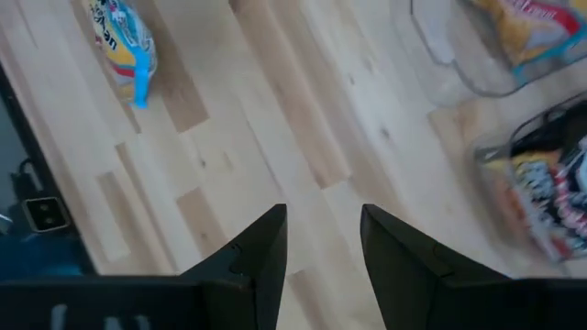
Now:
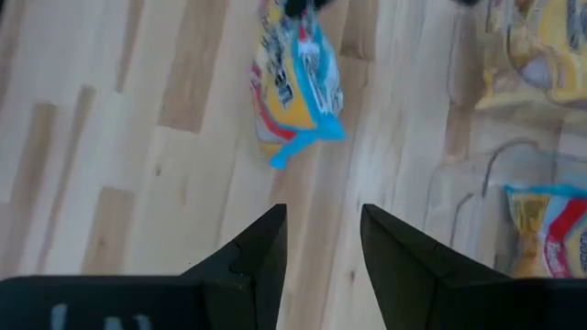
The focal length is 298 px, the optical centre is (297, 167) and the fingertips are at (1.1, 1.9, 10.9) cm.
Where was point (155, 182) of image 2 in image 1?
[206, 171]
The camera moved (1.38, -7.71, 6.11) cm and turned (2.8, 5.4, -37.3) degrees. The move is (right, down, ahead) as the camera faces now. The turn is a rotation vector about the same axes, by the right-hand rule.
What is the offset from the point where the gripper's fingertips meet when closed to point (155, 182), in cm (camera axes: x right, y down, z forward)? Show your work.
In image 1: (206, 171)
Lens distortion: small
Without the rotation = (206, 171) rotated by (-2.8, -5.4, 37.3) degrees = (189, 118)
Parallax in y = 118 − 182 = -64 px
Pixels from centre = 118 − 167 = -49 px
Depth = (focal length × move down − pixels from centre × move ahead) ÷ parallax = (298 × (-7.71) − (-49) × 6.11) ÷ (-64) = (-2297.58 − (-299.39)) ÷ (-64) = -1998.19 ÷ (-64) = 31.2 cm
Right of the camera ≈ -15.0 cm
Down from the camera ≈ 1.7 cm
From the fingertips = (right, down, depth) − fingertips = (-15.0, 1.7, 31.2) − (1.1, 1.9, 10.9) = (-16.1, -0.2, 20.3) cm
Between the fingers? no
